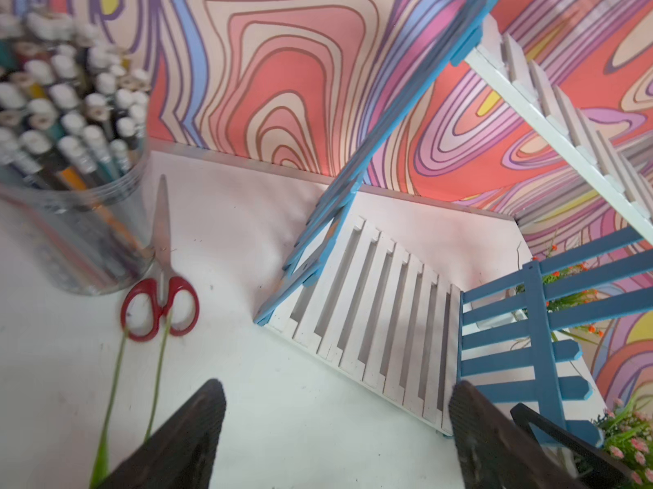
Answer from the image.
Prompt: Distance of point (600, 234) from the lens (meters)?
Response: 0.650 m

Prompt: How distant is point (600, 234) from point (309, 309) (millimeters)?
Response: 771 mm

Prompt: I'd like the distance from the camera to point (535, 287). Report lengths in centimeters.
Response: 34.4 cm

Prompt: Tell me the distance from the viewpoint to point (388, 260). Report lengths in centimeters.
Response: 44.2 cm

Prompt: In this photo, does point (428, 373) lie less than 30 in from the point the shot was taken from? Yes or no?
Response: Yes

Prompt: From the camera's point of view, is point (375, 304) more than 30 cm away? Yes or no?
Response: Yes

